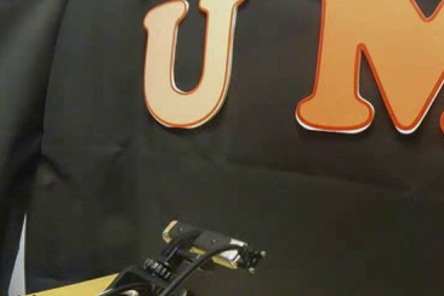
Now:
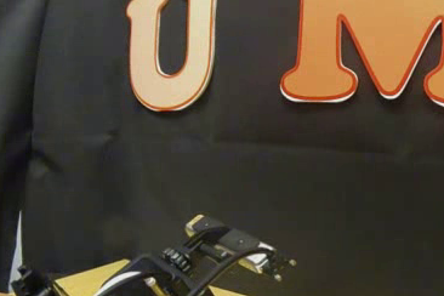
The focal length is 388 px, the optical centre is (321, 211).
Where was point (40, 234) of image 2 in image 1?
[45, 242]
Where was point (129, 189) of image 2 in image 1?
[137, 202]
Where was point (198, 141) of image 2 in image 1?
[209, 161]
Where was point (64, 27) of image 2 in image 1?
[80, 33]
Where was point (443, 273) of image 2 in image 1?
out of view
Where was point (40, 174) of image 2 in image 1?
[48, 181]
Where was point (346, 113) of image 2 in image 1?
[360, 144]
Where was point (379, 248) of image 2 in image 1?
[384, 278]
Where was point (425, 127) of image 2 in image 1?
[438, 163]
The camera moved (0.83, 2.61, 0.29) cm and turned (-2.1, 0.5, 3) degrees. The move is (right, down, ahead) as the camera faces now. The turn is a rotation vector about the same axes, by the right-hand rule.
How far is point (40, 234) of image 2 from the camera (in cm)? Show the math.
Same point in image 1: (45, 242)
Lens distortion: too large to triangulate
Depth by eye ≈ 78.4 cm
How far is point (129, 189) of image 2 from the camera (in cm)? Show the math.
Same point in image 1: (137, 202)
Lens distortion: too large to triangulate
Depth by eye ≈ 78.0 cm
